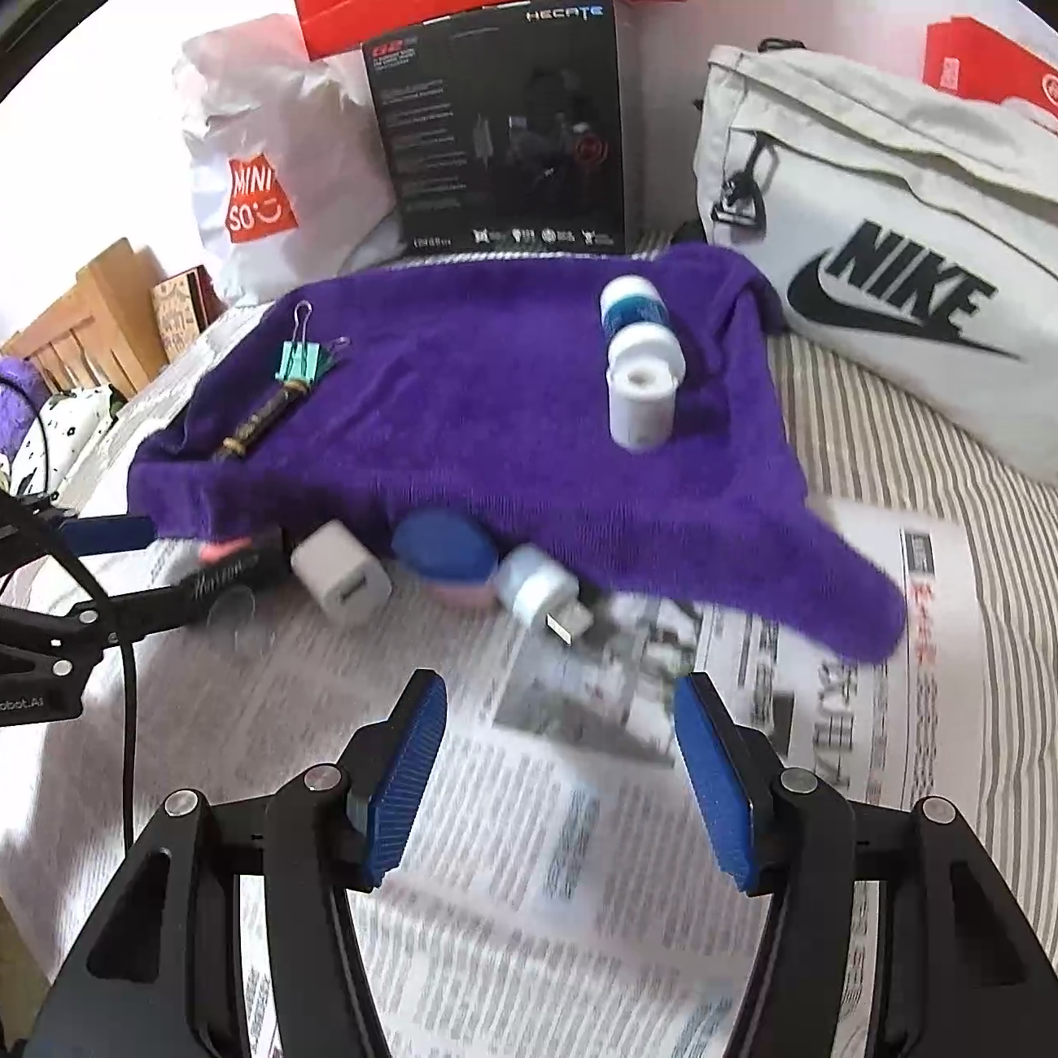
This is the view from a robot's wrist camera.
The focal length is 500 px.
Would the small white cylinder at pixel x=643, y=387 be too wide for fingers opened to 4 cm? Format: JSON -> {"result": false}
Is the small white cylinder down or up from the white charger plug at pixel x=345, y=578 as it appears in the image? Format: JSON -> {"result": "up"}
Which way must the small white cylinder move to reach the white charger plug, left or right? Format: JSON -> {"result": "left"}
